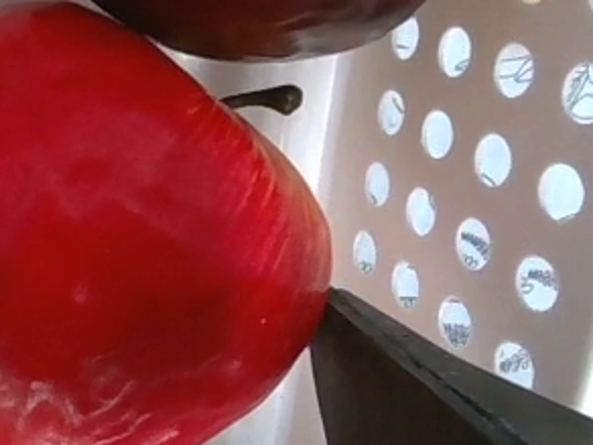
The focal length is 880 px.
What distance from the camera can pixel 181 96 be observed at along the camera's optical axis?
12.0cm

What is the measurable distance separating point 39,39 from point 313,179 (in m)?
0.10

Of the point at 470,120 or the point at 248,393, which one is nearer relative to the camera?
the point at 248,393

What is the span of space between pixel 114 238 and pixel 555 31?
0.07m

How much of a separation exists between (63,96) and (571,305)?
3.20 inches

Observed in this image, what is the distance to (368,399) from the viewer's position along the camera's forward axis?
0.12m

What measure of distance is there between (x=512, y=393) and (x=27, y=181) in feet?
0.20

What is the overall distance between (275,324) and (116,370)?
2.4cm

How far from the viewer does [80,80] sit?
114 mm

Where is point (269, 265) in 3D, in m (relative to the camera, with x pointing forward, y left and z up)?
(0.123, 0.004, -0.006)

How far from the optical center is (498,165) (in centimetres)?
15.5

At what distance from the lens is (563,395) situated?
0.475 ft

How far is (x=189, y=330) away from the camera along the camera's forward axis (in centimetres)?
11.6

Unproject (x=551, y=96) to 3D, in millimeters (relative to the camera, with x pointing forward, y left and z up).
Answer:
(144, -37, 19)

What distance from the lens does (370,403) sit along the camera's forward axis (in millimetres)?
123

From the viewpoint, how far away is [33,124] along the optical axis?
11.0cm

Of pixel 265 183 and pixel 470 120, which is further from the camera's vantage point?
pixel 470 120

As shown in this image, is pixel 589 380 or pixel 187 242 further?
pixel 589 380

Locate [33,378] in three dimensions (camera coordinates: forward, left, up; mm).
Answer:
(110, 34, -20)

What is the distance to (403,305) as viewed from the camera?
0.595 feet
